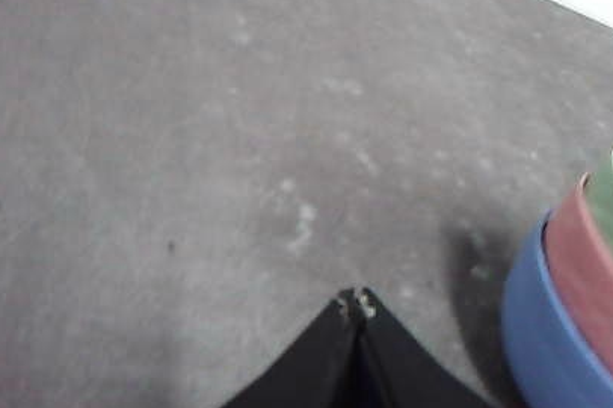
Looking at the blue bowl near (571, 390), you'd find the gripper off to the left in this shot.
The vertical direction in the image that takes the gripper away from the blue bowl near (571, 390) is up.
